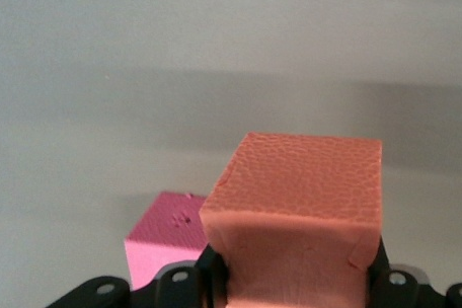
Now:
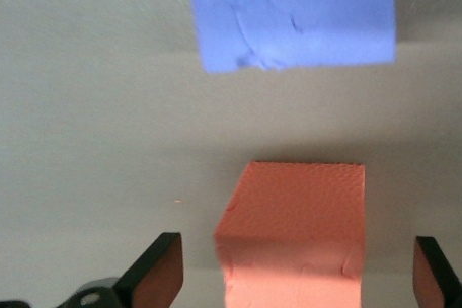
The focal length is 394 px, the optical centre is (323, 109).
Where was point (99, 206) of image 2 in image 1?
[49, 76]
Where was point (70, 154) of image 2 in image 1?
[27, 34]
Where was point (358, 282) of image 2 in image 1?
moved
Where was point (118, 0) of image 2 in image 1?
out of view
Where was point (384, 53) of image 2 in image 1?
out of view
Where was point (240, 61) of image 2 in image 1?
out of view
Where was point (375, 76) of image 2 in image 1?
out of view
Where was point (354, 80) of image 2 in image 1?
out of view
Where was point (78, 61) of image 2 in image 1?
out of view
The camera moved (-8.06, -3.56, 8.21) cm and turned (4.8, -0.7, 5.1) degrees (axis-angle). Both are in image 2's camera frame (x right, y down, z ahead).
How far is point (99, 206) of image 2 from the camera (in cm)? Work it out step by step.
In image 1: (49, 76)
Lens distortion: small
With the camera's turn undone = (49, 76) rotated by (-4.8, 0.7, -5.1) degrees = (56, 133)
Parallax in y = 133 − 206 = -73 px
Pixels from centre = 133 − 109 = 24 px
Depth = (focal length × move down − pixels from centre × move ahead) ÷ parallax = (394 × (-3.56) − 24 × 8.21) ÷ (-73) = (-1402.64 − 197.04) ÷ (-73) = -1599.68 ÷ (-73) = 21.9 cm
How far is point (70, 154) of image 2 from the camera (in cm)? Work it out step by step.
In image 1: (27, 34)
Lens distortion: small
With the camera's turn undone = (27, 34) rotated by (-4.8, 0.7, -5.1) degrees = (33, 94)
Parallax in y = 94 − 154 = -60 px
Pixels from centre = 94 − 109 = -15 px
Depth = (focal length × move down − pixels from centre × move ahead) ÷ parallax = (394 × (-3.56) − (-15) × 8.21) ÷ (-60) = (-1402.64 − (-123.15)) ÷ (-60) = -1279.49 ÷ (-60) = 21.3 cm
